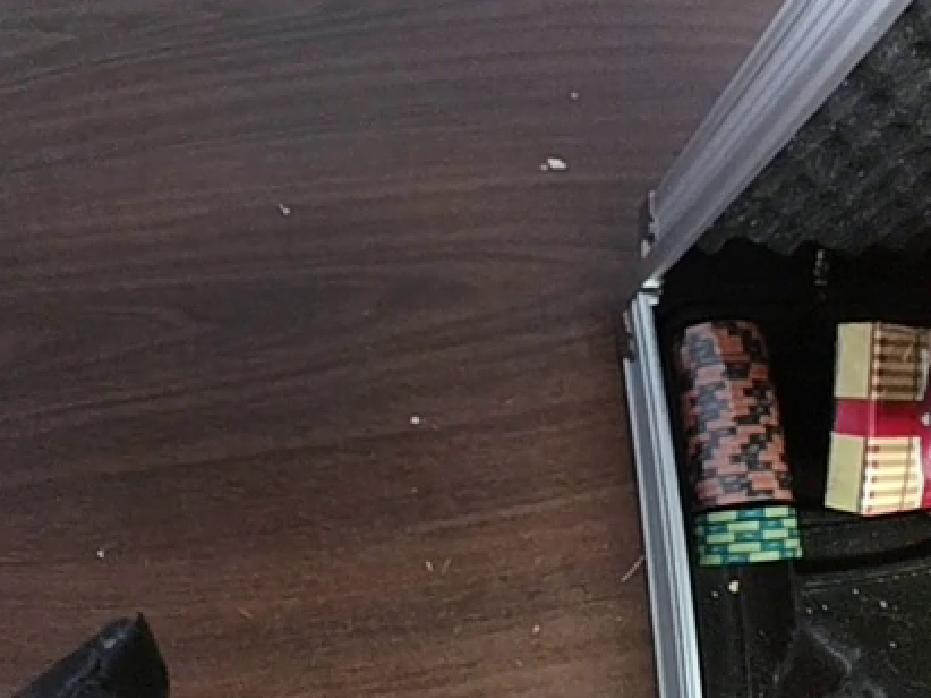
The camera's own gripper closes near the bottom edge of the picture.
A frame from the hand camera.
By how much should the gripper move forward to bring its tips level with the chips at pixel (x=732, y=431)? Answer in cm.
14.6
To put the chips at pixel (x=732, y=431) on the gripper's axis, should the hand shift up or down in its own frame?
down
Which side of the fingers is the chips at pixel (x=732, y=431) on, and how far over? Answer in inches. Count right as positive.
3.6
